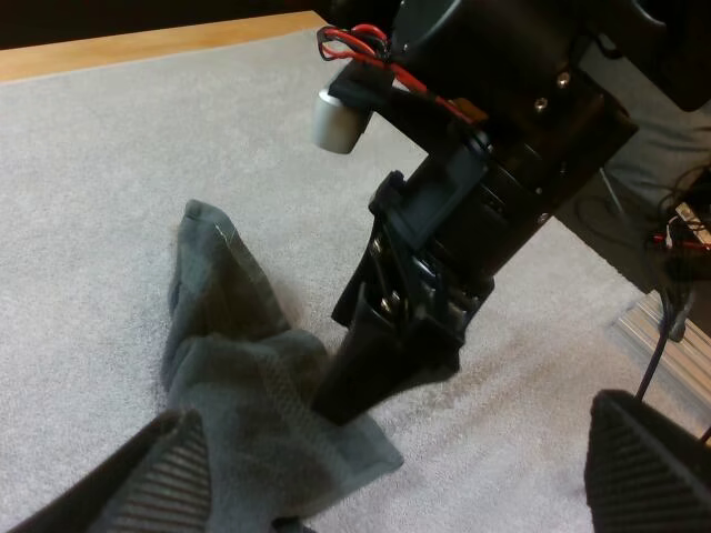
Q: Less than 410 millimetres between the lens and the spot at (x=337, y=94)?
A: yep
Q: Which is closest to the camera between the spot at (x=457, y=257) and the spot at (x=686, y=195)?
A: the spot at (x=457, y=257)
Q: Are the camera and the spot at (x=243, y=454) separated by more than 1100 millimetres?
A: nope
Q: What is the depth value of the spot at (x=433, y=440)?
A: ~510 millimetres
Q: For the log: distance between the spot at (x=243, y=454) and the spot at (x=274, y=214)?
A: ~254 millimetres
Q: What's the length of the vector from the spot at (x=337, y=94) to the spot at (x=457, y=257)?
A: ~85 millimetres
